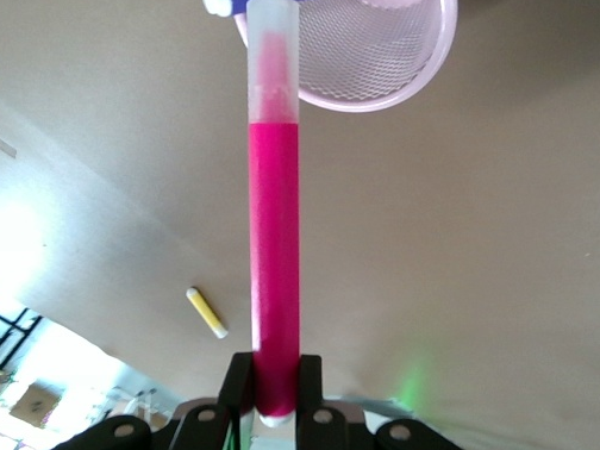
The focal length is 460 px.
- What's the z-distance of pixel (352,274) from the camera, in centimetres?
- 47.9 centimetres.
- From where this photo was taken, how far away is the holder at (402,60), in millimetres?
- I'd estimate 203 millimetres.
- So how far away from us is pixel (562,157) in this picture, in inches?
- Maybe 11.4 inches.
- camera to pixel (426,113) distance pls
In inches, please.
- 11.8 inches or so.
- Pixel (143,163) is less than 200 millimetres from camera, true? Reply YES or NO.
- NO
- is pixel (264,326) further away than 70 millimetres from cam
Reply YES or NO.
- YES
